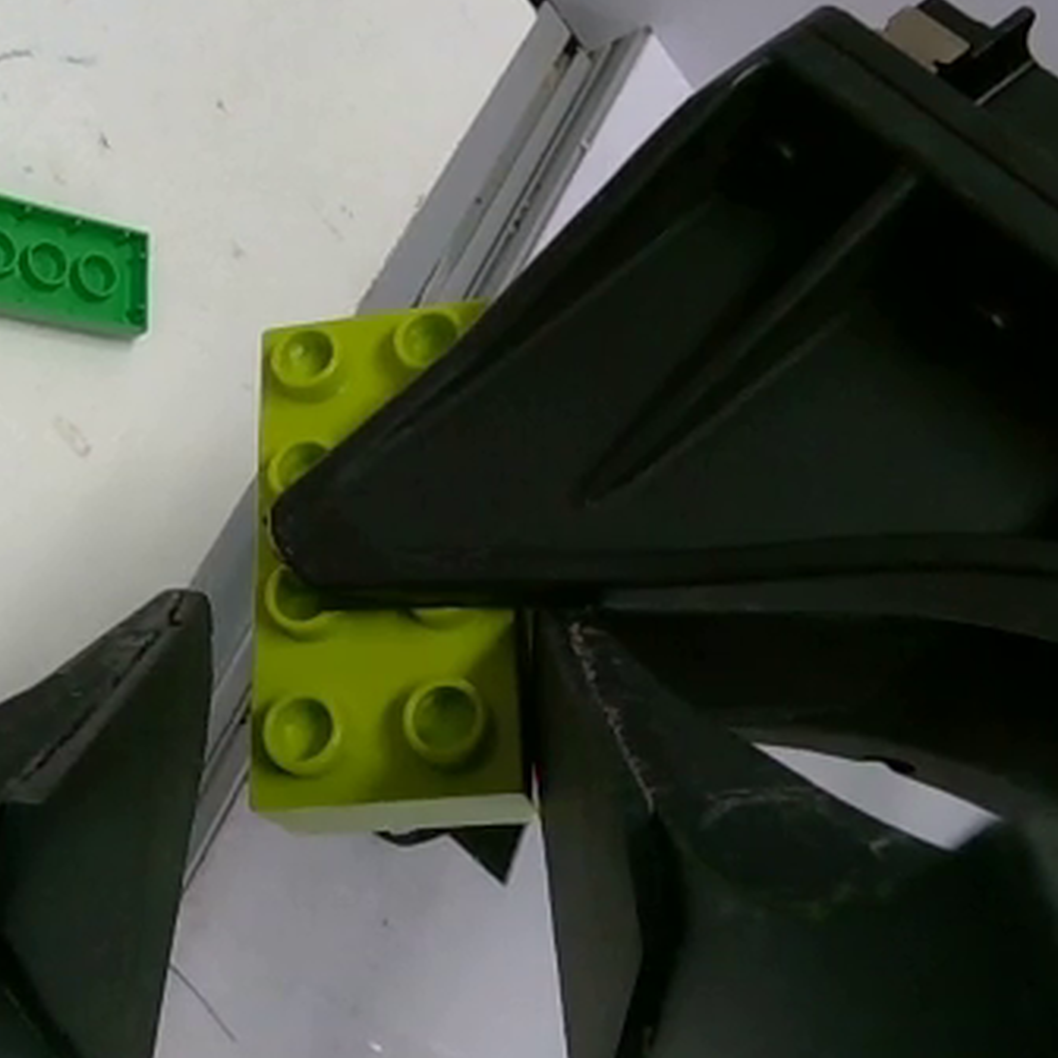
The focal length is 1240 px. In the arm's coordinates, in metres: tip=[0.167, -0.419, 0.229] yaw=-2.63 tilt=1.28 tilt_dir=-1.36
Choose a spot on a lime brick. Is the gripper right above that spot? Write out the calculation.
Lime brick: at (382, 706)
Going straight down, the gripper lands at: (366, 623)
Gap right in the picture ≈ -0.005 m
Gap up in the picture ≈ -0.010 m
Picture right, in the arm's axes = (cos(yaw), sin(yaw)) = (cos(-2.63), sin(-2.63)) = (-0.872, -0.490)
Picture up, in the arm's axes = (-sin(yaw), cos(yaw)) = (0.490, -0.872)
Move = gap right × picture right + gap up × picture up = -0.005 × (-0.872, -0.490) + (-0.010) × (0.490, -0.872) = (-0.001, 0.011) m
Target = tip + move = (0.167, -0.419) + (-0.001, 0.011) = (0.166, -0.408) m
Distance to move = √((-0.001)² + 0.011²) = 0.011 m
Lined up (within 0.02 m)? 0.011 < 0.02, so yes
